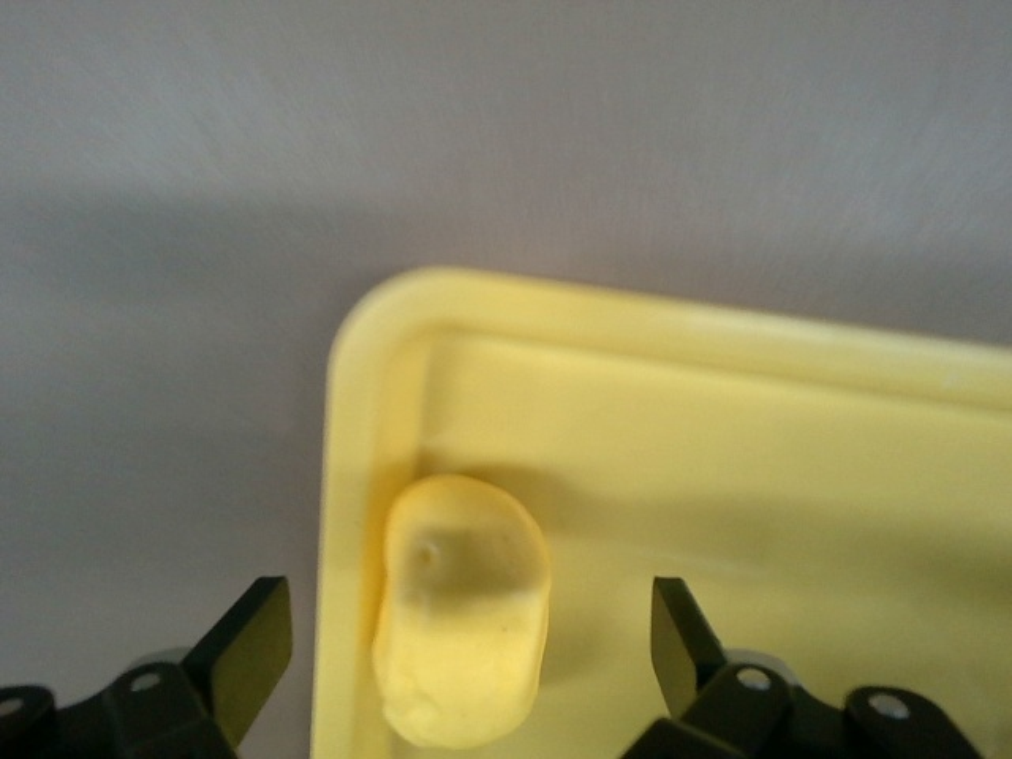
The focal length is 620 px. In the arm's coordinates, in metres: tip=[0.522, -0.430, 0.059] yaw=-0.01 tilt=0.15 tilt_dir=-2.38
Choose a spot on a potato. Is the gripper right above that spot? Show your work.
Potato: at (462, 614)
Where the gripper would land: (488, 563)
Offset right in the picture ≈ -0.008 m
Offset up in the picture ≈ -0.016 m
Picture right, in the arm's axes = (cos(yaw), sin(yaw)) = (cos(-0.01), sin(-0.01)) = (1.000, -0.010)
Picture up, in the arm's axes = (-sin(yaw), cos(yaw)) = (0.010, 1.000)
Move = offset right · picture right + offset up · picture up = -0.008 · (1.000, -0.010) + (-0.016) · (0.010, 1.000) = (-0.008, -0.016) m
New position = tip + move = (0.522, -0.430) + (-0.008, -0.016) = (0.514, -0.446) m
Length of the move = √((-0.008)² + (-0.016)²) = 0.018 m
Lined up (within 0.02 m)? 0.018 < 0.02, so yes
